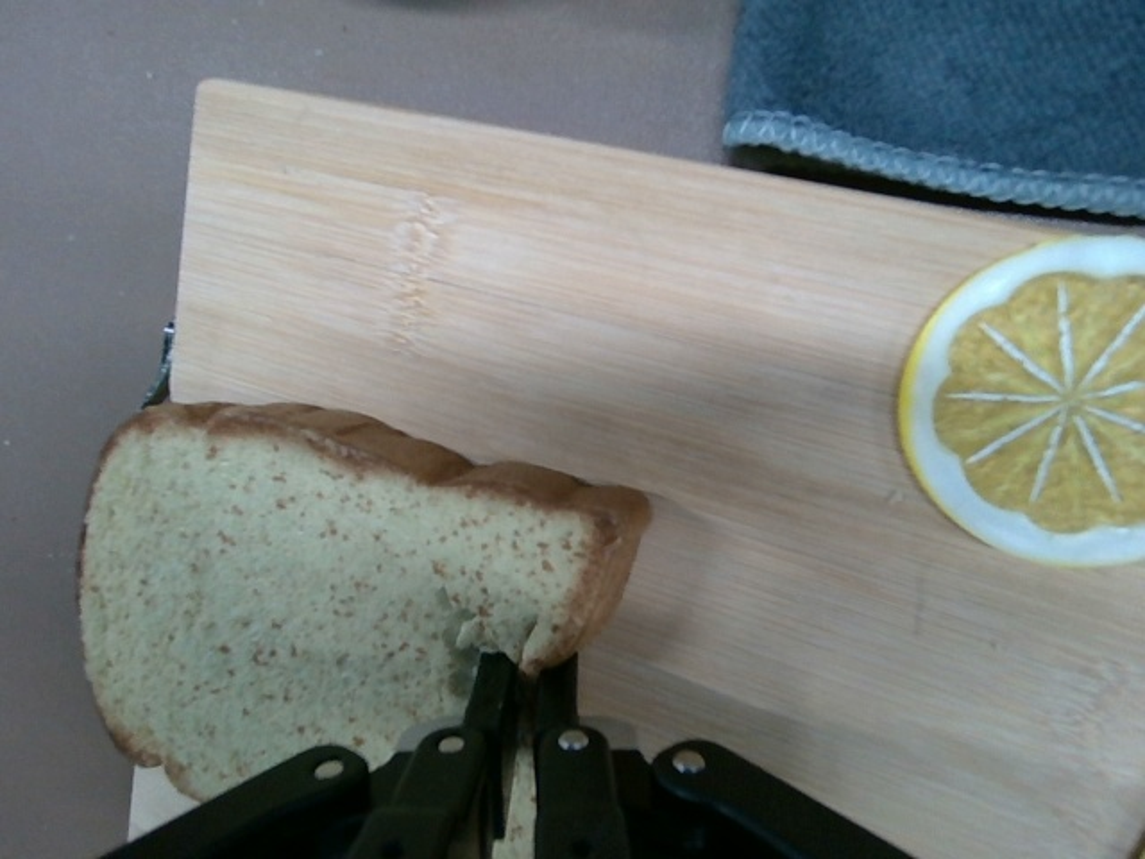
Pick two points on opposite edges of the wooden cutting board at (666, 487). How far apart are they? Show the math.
Real size ≈ 12.2 cm
Edges: (626, 718), (722, 168)
Size in pixels = √((722 - 626)² + (718 - 168)²) = 558 px
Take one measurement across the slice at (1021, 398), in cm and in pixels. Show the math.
Real size ≈ 5.6 cm
Edges: (1021, 255), (1021, 555)
Size in pixels = 555 - 255 = 300 px
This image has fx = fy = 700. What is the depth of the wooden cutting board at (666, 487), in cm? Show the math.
Depth = focal length × real size / size in pixels = 700 × 12.2 / 558 = 15.3 cm
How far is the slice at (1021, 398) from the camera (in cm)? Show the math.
Depth = focal length × real size / size in pixels = 700 × 5.6 / 300 = 13.1 cm
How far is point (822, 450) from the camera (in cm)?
13.9
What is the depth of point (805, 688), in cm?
14.7
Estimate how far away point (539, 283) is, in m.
0.152
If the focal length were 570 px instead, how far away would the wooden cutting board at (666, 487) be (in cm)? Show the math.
Depth = focal length × real size / size in pixels = 570 × 12.2 / 558 = 12.5 cm
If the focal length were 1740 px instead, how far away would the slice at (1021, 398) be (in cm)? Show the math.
Depth = focal length × real size / size in pixels = 1740 × 5.6 / 300 = 32.5 cm
